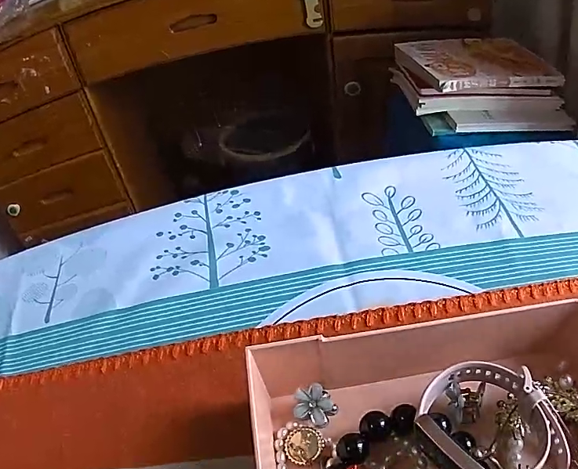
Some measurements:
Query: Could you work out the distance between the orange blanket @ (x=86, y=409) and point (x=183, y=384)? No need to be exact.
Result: 64 millimetres.
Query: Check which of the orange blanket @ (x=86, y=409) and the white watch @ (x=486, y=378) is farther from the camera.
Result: The orange blanket.
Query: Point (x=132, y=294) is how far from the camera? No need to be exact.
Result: 316 millimetres.
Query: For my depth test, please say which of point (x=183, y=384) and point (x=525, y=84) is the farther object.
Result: Point (x=525, y=84).
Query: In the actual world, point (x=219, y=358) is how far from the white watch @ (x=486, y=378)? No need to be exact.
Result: 146 millimetres.
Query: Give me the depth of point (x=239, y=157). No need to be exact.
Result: 1182 millimetres.
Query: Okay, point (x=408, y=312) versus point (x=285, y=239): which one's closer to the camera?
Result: Point (x=408, y=312).
